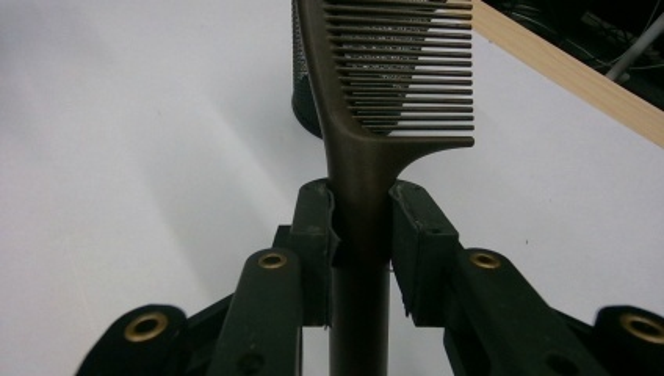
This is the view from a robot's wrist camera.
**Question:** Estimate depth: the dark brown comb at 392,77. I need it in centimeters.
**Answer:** 8.8 cm.

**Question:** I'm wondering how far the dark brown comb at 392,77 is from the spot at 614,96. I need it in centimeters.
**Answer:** 36.2 cm.

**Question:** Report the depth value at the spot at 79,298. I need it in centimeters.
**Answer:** 16.9 cm.

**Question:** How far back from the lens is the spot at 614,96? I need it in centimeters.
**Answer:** 33.1 cm.

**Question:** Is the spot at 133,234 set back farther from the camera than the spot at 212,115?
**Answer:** No.

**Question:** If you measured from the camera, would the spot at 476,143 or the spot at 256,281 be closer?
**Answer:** The spot at 256,281.

